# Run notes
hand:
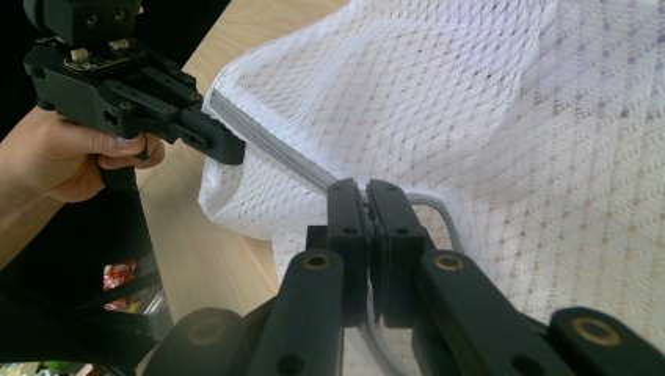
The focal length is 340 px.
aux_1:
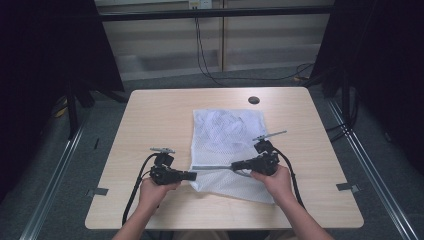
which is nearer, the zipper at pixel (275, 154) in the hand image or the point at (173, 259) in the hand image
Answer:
zipper at pixel (275, 154) in the hand image
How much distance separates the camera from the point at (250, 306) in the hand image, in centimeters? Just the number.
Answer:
22.0
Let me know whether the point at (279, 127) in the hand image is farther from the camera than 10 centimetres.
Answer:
Yes
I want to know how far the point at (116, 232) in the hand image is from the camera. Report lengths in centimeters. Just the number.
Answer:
137.0
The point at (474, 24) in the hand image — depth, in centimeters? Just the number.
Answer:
17.1
